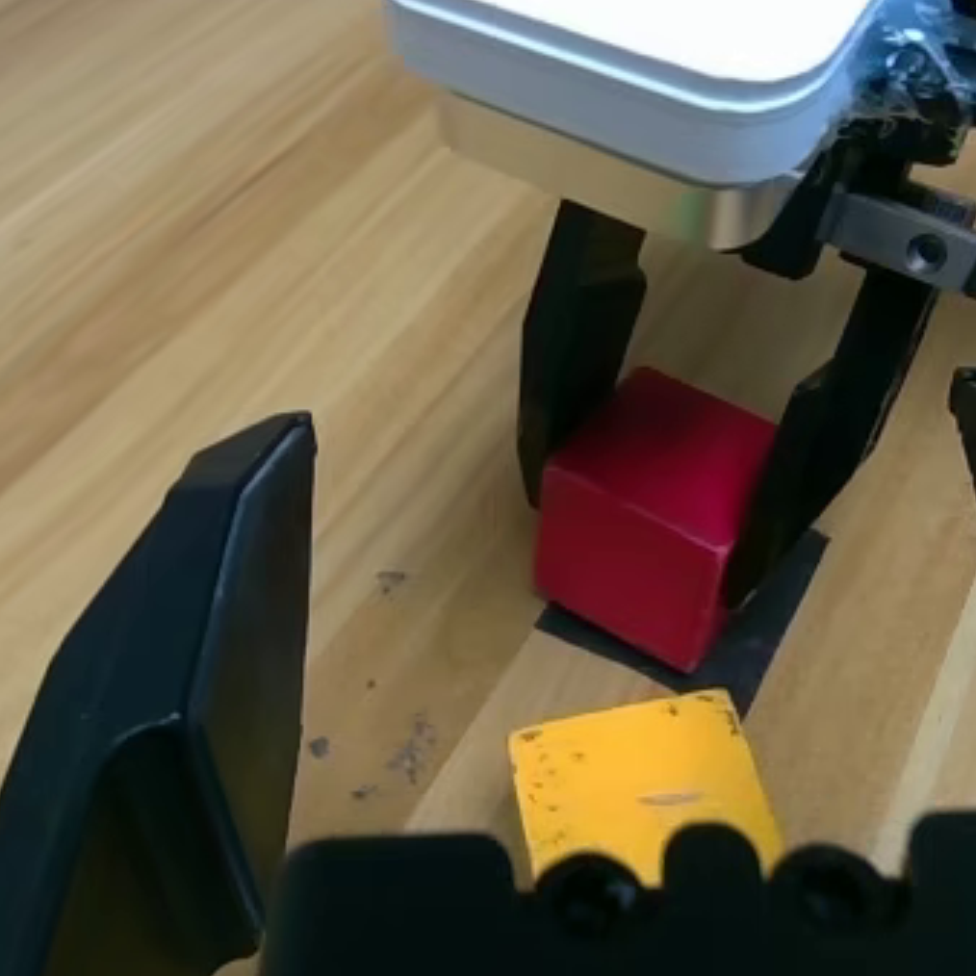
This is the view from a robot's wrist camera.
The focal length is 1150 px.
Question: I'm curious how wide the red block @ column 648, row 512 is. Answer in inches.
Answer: It measures about 1.6 inches.

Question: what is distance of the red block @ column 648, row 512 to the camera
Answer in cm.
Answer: The red block @ column 648, row 512 sits about 22.1 centimeters away.

